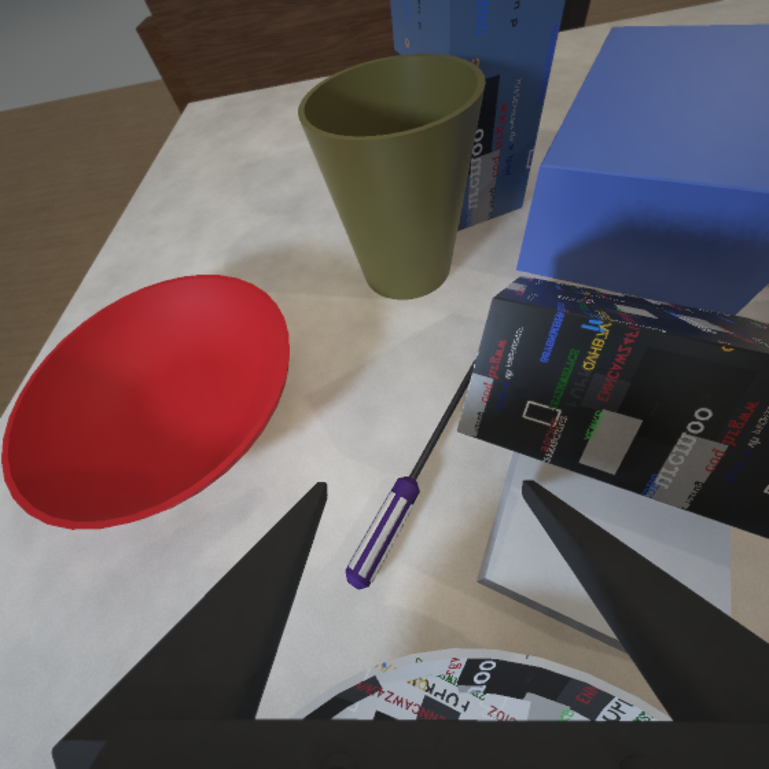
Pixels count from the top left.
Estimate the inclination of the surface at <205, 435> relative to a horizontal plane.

0°.

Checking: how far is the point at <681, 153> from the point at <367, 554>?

23 cm.

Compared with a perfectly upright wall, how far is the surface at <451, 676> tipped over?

39°.

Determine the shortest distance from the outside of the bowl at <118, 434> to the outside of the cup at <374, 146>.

6 cm.

